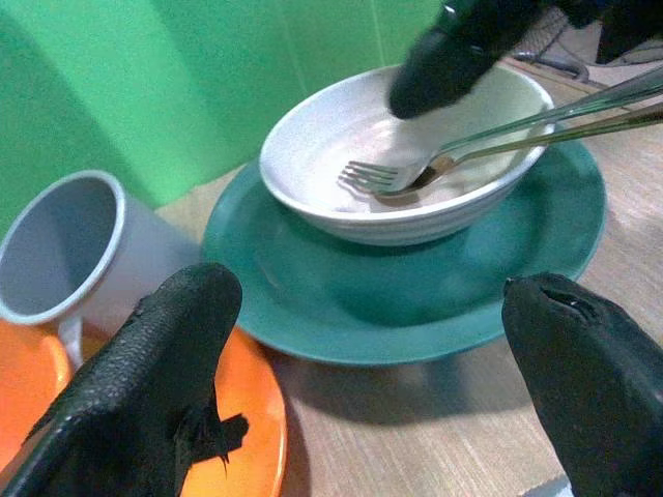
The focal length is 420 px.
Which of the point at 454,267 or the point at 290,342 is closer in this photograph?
the point at 290,342

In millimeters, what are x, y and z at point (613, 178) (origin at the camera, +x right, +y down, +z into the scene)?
(163, -41, 245)

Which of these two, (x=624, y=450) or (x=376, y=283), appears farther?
(x=376, y=283)

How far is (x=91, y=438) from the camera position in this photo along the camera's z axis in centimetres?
5.4

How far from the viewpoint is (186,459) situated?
73mm

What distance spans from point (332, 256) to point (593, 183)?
14.3 cm

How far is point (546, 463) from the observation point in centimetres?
16.5

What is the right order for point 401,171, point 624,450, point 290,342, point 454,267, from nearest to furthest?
point 624,450 → point 290,342 → point 454,267 → point 401,171

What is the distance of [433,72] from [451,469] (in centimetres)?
16.9

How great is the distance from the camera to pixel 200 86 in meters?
0.333

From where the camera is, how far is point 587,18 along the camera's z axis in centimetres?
15.4

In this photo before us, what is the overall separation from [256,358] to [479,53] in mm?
171

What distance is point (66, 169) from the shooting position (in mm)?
327

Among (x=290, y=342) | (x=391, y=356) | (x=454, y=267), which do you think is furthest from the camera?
(x=454, y=267)

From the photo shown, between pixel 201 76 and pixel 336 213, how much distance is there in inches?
8.62

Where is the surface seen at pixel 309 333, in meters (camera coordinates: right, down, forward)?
(-0.012, 0.040, 0.200)

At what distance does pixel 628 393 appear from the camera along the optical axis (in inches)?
2.41

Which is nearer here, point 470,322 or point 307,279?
point 470,322

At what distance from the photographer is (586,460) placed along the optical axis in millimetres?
71

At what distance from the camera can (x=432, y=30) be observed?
0.179 meters

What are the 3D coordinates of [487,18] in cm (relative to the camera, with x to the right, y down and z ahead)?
(5.8, -8.8, 16.0)

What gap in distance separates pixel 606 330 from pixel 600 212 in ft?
0.491

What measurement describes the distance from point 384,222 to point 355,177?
11.7cm
